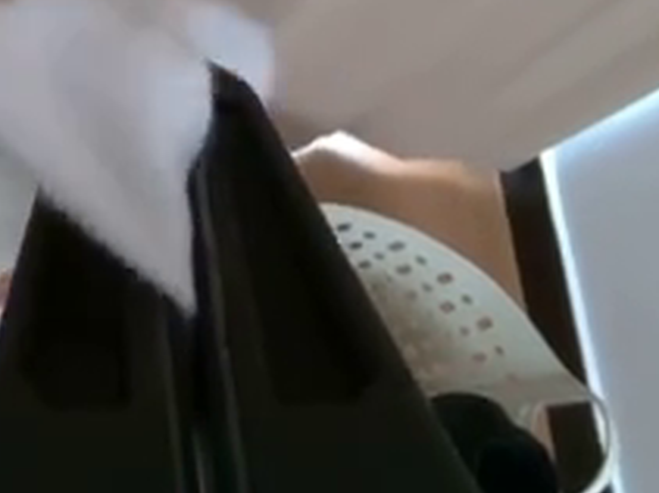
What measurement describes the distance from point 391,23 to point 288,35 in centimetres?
12.0

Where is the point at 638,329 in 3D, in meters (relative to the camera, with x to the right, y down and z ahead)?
(0.403, 0.106, 1.527)

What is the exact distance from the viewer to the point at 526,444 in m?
1.10

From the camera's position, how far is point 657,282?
150.4cm

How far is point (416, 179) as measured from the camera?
1.67 metres

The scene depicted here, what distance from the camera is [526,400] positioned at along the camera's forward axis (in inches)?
48.85

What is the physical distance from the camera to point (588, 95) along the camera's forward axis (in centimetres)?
147.5

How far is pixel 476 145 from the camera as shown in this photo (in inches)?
63.53

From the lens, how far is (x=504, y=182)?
1750 millimetres

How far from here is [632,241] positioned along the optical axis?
1536mm

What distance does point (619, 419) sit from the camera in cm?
154.4

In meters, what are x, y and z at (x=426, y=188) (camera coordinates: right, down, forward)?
(0.144, -0.093, 1.672)

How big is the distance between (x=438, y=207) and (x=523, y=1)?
511 mm

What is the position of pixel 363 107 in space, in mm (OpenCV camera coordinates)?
(45, -193, 1445)
